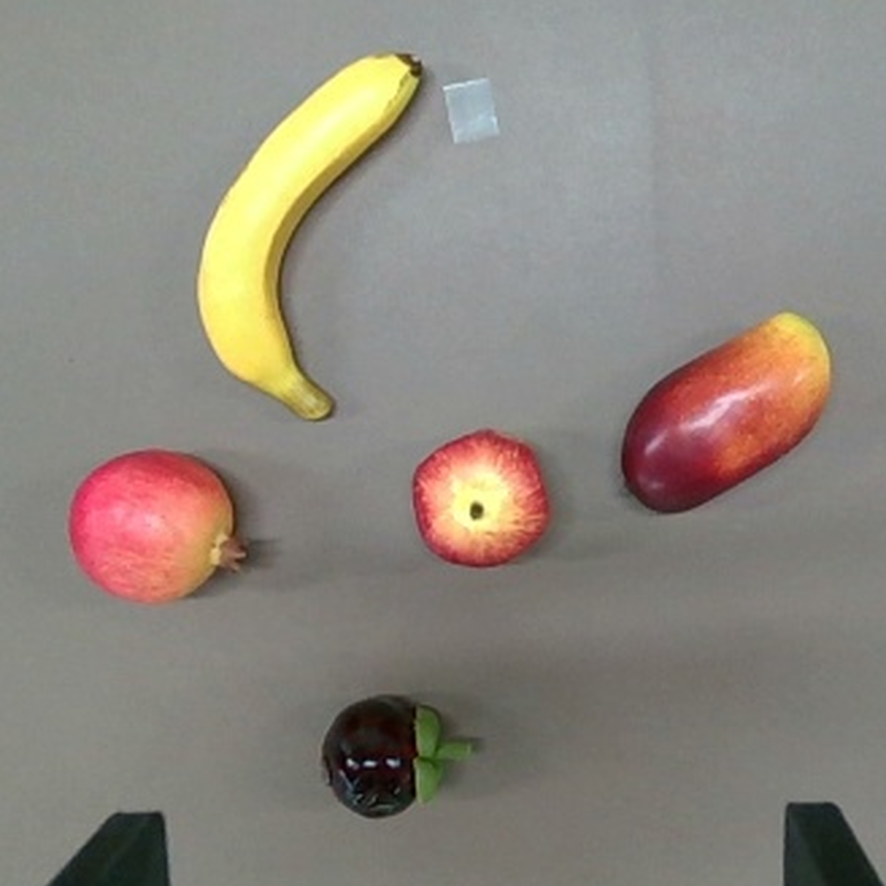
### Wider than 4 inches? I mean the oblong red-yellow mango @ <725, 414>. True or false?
false

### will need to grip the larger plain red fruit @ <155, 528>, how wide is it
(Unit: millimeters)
79 millimeters

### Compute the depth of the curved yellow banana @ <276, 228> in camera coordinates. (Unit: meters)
0.521 meters

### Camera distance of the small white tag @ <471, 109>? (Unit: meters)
0.538 meters

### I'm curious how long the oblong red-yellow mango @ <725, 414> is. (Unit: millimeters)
118 millimeters

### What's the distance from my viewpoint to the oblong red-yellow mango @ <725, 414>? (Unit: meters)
0.502 meters

